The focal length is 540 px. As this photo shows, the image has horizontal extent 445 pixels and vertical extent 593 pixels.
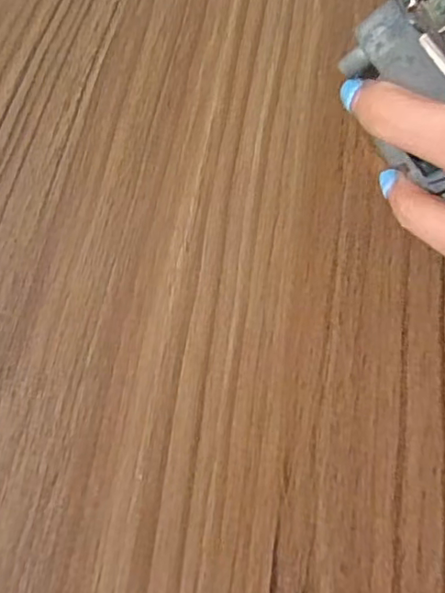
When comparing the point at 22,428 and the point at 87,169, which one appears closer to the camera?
the point at 22,428

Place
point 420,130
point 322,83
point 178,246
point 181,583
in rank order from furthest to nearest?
point 322,83 → point 178,246 → point 181,583 → point 420,130

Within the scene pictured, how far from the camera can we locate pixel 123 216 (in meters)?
0.165

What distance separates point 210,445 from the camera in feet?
0.499

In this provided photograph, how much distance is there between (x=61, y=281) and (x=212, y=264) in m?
0.045

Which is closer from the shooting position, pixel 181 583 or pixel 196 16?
pixel 181 583

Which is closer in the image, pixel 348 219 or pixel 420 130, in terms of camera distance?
pixel 420 130

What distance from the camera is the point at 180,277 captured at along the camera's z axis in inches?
6.40

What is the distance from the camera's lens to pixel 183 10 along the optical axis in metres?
0.191

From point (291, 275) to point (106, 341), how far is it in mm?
58

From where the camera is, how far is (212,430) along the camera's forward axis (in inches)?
6.02

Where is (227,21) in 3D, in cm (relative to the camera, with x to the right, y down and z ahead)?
(0.3, -10.8, 19.1)

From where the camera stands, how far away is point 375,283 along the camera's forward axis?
17.0 cm

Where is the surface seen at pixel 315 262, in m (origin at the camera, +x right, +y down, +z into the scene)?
(0.027, -0.013, 0.170)

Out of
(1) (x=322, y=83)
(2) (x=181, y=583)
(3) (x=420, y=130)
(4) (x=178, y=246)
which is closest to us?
(3) (x=420, y=130)

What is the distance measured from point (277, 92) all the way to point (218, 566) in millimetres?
141

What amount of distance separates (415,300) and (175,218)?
0.074m

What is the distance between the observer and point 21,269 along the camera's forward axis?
15.6 centimetres

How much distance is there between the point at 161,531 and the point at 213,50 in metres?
0.151

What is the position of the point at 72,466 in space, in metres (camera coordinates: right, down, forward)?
(-0.039, 0.040, 0.146)

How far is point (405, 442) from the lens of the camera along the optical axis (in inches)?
6.29

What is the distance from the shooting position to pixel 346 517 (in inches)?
6.02

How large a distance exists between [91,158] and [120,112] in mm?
21
